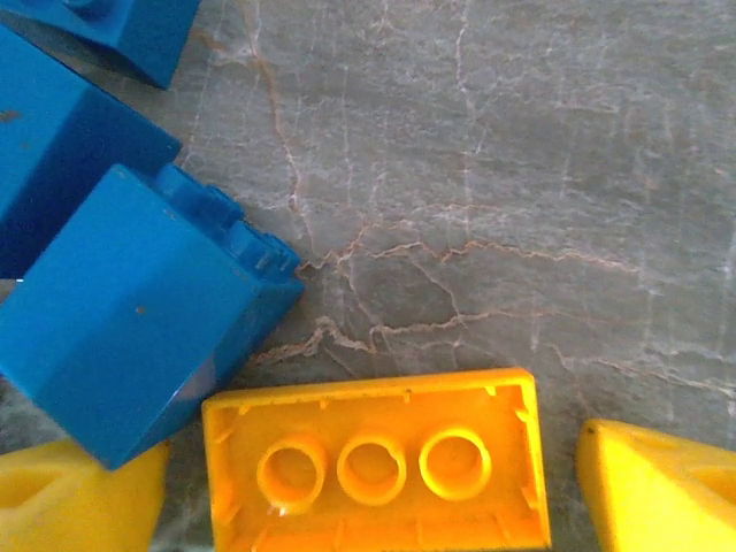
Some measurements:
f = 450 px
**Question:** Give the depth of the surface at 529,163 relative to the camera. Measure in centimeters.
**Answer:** 9.7 centimetres

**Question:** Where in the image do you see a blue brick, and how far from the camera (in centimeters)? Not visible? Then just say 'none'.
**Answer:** 138,335, 7.0 centimetres

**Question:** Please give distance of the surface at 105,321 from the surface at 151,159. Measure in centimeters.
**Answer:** 4.1 centimetres

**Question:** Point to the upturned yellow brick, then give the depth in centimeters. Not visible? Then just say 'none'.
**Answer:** 373,473, 8.8 centimetres

